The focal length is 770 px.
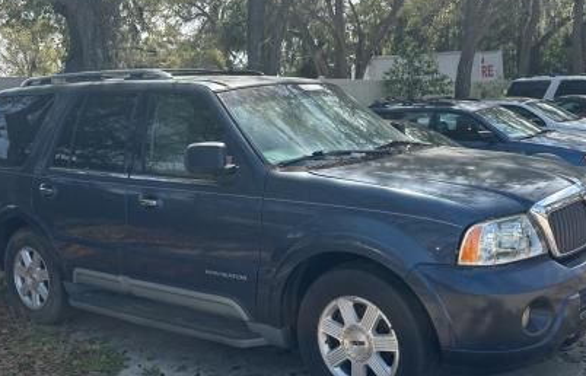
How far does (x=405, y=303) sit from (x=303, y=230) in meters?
0.70

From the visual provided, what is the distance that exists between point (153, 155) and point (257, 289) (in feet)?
4.16

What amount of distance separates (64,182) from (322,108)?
6.41ft

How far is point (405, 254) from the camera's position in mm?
3919

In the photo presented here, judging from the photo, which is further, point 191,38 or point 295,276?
point 191,38

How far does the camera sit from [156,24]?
89.0 ft

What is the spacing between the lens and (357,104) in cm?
587

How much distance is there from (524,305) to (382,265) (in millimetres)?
752

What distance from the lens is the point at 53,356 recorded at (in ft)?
17.9

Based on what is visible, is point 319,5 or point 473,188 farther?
point 319,5

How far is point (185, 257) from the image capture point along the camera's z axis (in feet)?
15.9

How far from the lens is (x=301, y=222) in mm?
4297

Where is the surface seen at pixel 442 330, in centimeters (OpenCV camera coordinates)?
(76, 72, 387)

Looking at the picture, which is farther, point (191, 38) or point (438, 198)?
point (191, 38)

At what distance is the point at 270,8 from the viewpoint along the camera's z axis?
60.7 feet

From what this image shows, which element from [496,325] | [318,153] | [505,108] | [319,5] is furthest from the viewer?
[319,5]

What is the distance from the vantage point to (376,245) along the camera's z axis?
399cm

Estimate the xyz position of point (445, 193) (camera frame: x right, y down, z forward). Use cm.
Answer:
(82, 3, 407)

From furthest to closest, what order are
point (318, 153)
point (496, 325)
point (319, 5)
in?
point (319, 5) → point (318, 153) → point (496, 325)

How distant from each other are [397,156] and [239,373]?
1.73 m

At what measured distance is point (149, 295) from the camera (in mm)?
5146

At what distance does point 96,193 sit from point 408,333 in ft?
8.33

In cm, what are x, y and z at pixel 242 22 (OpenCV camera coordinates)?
(-143, -474, 2208)
